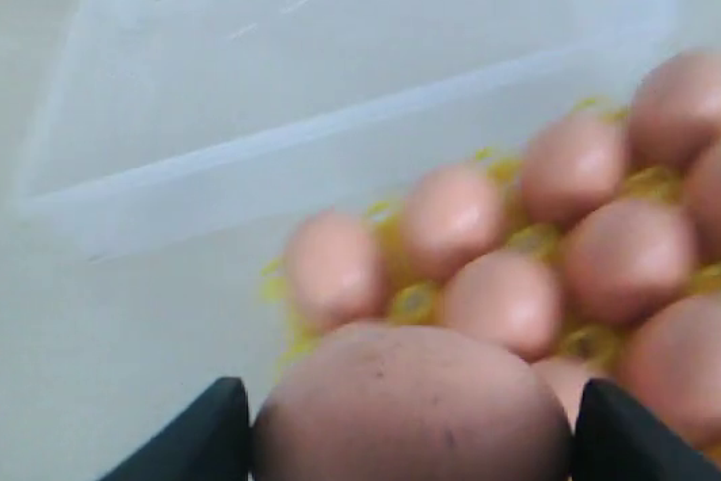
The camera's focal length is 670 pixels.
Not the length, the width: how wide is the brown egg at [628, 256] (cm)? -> 5.0 centimetres
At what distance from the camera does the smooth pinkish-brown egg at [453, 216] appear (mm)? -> 255 millimetres
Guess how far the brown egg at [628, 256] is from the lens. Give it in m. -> 0.224 metres
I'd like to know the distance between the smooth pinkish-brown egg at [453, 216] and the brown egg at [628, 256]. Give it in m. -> 0.067 metres
